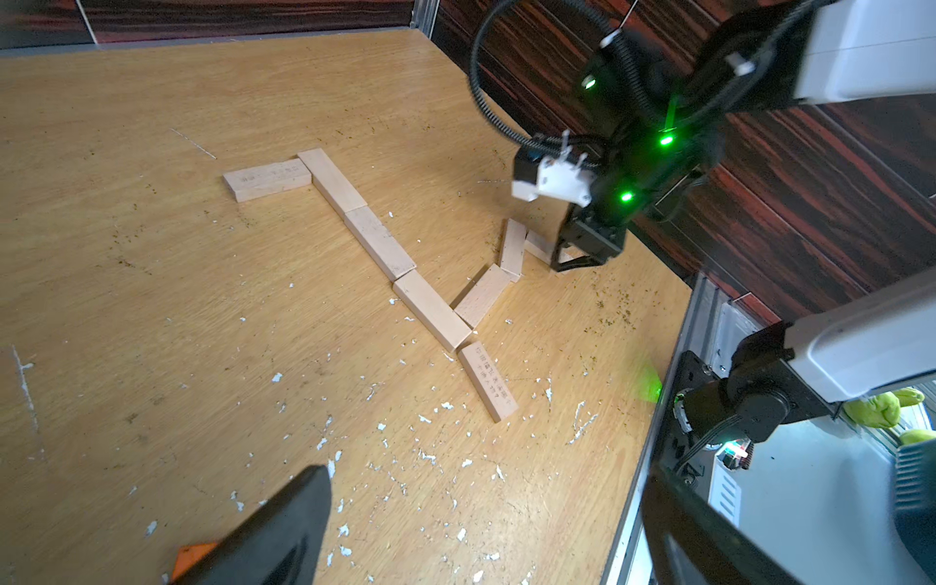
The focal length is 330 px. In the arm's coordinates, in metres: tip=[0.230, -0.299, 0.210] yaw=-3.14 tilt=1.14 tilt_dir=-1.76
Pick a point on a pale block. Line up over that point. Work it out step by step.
Pale block: at (417, 293)
Going straight down, the gripper lands at: (375, 524)
Gap right in the picture ≈ 0.006 m
Gap up in the picture ≈ 0.188 m
Picture right, in the arm's axes = (cos(yaw), sin(yaw)) = (cos(-3.14), sin(-3.14)) = (-1.000, -0.002)
Picture up, in the arm's axes = (-sin(yaw), cos(yaw)) = (0.002, -1.000)
Move = gap right · picture right + gap up · picture up = 0.006 · (-1.000, -0.002) + 0.188 · (0.002, -1.000) = (-0.006, -0.188) m
New position = tip + move = (0.230, -0.299) + (-0.006, -0.188) = (0.224, -0.487) m
Distance to move = √((-0.006)² + (-0.188)²) = 0.188 m
Lined up to begin with (within 0.02 m)? 0.188 ≥ 0.02, so no
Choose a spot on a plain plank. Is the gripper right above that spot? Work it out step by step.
Plain plank: at (264, 179)
Going straight down, the gripper lands at: (375, 524)
Gap right in the picture ≈ -0.165 m
Gap up in the picture ≈ 0.272 m
Picture right, in the arm's axes = (cos(yaw), sin(yaw)) = (cos(-3.14), sin(-3.14)) = (-1.000, -0.002)
Picture up, in the arm's axes = (-sin(yaw), cos(yaw)) = (0.002, -1.000)
Move = gap right · picture right + gap up · picture up = -0.165 · (-1.000, -0.002) + 0.272 · (0.002, -1.000) = (0.166, -0.272) m
New position = tip + move = (0.230, -0.299) + (0.166, -0.272) = (0.396, -0.571) m
Distance to move = √(0.166² + (-0.272)²) = 0.319 m
Lined up (within 0.02 m)? 0.319 ≥ 0.02, so no
